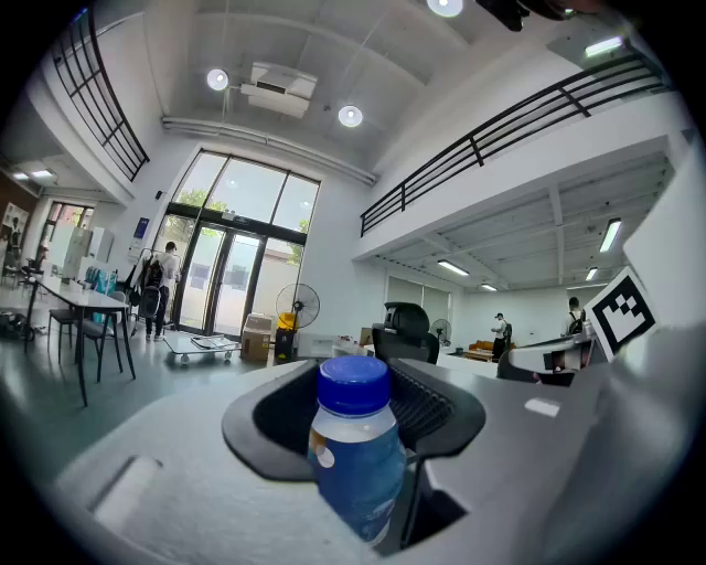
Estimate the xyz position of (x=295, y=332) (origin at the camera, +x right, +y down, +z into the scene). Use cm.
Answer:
(-112.6, 107.2, 311.1)

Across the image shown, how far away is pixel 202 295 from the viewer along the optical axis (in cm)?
285.8

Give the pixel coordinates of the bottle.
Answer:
(355, 452)

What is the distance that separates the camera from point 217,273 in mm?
3065

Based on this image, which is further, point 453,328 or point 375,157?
point 453,328

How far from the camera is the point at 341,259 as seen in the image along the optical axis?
4.199 m

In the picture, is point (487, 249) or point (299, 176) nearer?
point (487, 249)

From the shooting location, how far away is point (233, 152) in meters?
3.226

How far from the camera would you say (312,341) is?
136.47 inches

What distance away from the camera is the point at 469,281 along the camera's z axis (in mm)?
5712

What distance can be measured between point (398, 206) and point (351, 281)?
212.0cm

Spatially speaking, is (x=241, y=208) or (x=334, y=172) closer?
(x=241, y=208)

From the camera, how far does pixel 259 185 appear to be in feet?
12.045

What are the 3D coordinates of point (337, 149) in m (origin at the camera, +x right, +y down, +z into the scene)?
(-0.433, -3.706, 4.073)

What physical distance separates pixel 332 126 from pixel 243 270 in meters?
4.355

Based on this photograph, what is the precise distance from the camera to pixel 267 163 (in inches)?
146.32

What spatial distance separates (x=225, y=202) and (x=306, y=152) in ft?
7.799

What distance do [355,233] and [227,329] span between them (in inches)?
155.49
